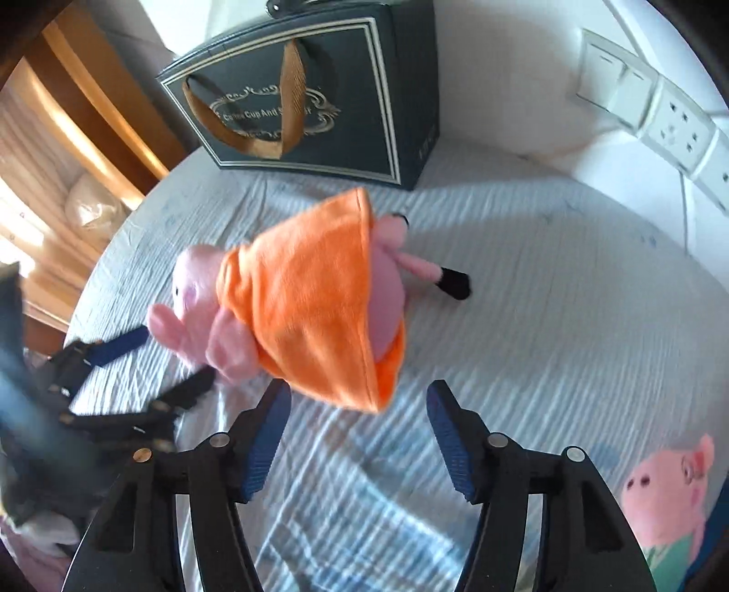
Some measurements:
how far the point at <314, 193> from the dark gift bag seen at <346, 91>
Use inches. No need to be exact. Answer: Straight line: 5 inches.
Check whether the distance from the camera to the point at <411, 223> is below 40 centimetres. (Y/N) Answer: Y
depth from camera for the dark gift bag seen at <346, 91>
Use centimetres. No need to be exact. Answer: Around 16 centimetres.
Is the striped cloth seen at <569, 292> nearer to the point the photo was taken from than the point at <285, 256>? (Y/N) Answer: N
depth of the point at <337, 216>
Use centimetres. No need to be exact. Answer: Maybe 15 centimetres.
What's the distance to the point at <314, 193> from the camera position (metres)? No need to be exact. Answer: It's about 0.27 metres away.
